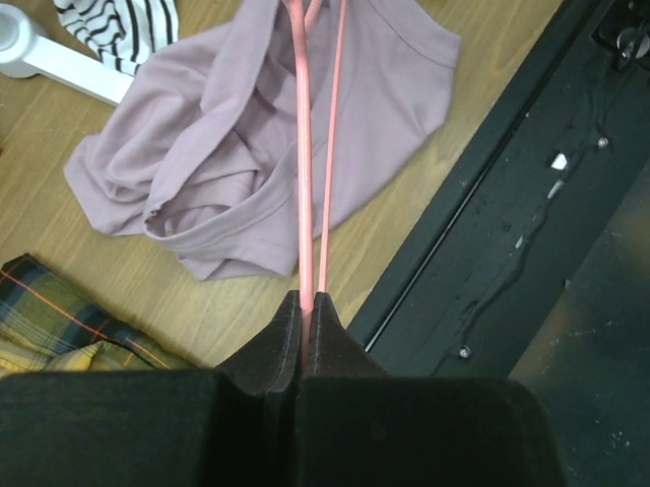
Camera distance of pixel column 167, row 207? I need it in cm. 35.4 cm
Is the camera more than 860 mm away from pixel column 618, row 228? no
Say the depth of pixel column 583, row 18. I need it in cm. 38.5 cm
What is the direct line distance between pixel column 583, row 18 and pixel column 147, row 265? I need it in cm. 49.0 cm
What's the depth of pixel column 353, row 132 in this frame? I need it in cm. 38.1 cm
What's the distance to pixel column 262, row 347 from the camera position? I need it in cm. 9.0 cm
